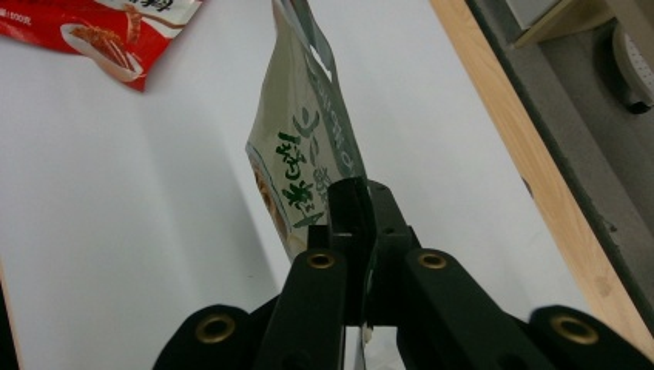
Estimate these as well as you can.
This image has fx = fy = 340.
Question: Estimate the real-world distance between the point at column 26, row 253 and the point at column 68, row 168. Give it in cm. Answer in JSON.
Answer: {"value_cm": 7.0}

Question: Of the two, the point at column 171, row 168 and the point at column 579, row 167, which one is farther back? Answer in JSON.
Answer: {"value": "point at column 579, row 167"}

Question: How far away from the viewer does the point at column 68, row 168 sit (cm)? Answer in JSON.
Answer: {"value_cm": 27.3}

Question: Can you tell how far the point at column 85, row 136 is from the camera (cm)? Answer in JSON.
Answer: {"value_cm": 28.4}

